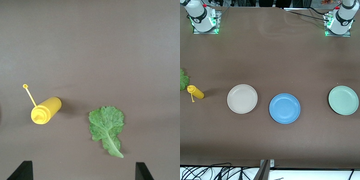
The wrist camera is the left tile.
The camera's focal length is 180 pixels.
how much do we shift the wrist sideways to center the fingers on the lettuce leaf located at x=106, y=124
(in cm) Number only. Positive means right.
4.4
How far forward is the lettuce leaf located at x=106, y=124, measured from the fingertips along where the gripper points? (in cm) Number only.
37.9
